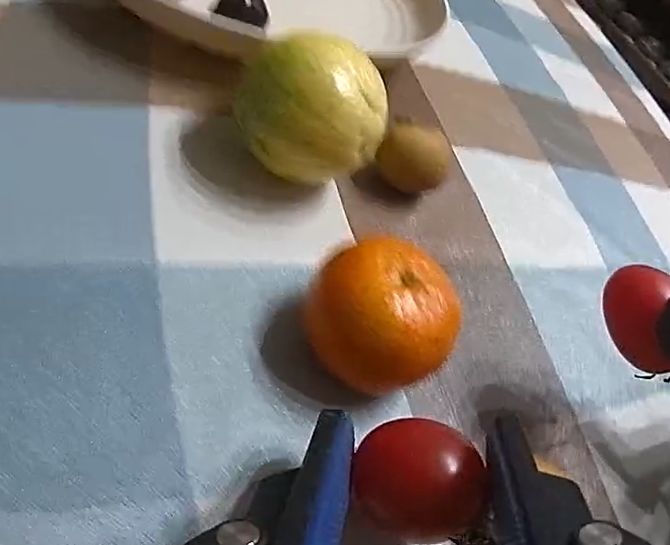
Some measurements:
which one is more distant the spot at [167, 500] or the brown kiwi at [412, 156]
Reply in plain English.
Answer: The brown kiwi at [412, 156] sits farther back.
Quick one: depth of the white oval plate at [398, 12]? Reply in plain English.
Answer: The depth is 29.1 centimetres.
Can you tell if the spot at [105, 510] is closer to the camera than the big yellow-green citrus at [311, 108]?
Answer: yes
the spot at [177, 194] vs the red tomato at [418, 479], which is further away
Reply in plain English.
Answer: I think the spot at [177, 194].
Can you tell how far the spot at [64, 275] is from the camera? Reply in plain English.
Answer: That's 14.1 centimetres.
Guess how far the spot at [81, 231] is from the lens. Reply in plain English.
Answer: Estimated at 15.1 centimetres.
For this image, is the spot at [165, 282] less than 8.7 centimetres away from the camera?
Answer: no
